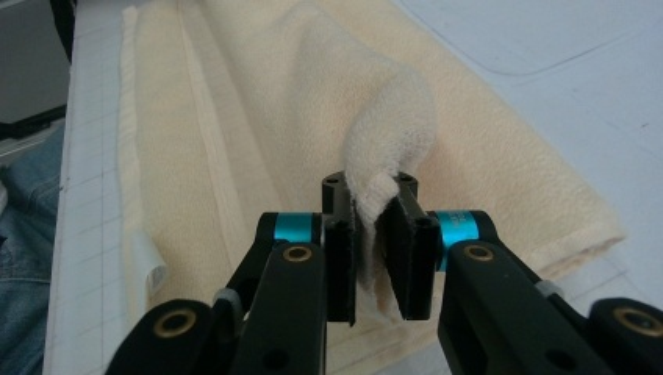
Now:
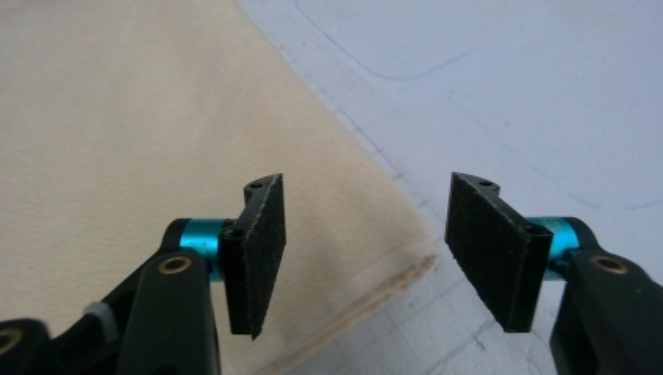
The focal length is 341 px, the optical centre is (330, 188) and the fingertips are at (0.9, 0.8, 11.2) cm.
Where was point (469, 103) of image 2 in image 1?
[596, 103]
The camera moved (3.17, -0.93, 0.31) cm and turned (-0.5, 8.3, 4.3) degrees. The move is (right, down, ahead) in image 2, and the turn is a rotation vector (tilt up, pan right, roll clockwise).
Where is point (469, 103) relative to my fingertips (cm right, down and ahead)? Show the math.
Match in image 1: (596, 103)
Lens distortion: small
With the camera's turn undone = (596, 103) rotated by (0.5, -8.3, -4.3) degrees = (518, 92)
Parallax in x = 518 - 469 = 49 px
Pixels from centre = 518 - 330 = 188 px
Depth = (focal length * move right - pixels from centre * move ahead) / parallax = (341 * 3.17 - 188 * 0.31) / 49 = (1080.97 - 58.28) / 49 = 1022.69 / 49 = 20.9 cm
Right of the camera = (x - centre x) * depth / focal length = (469 - 330) * 20.9 / 341 = 8.5 cm
Down from the camera = (y - centre y) * depth / focal length = (103 - 188) * 20.9 / 341 = -5.2 cm
From the fingertips = (right, down, depth) - fingertips = (8.5, -5.2, 20.9) - (0.9, 0.8, 11.2) = (7.6, -6.0, 9.7) cm
Would closing now pinch that exact spot? no
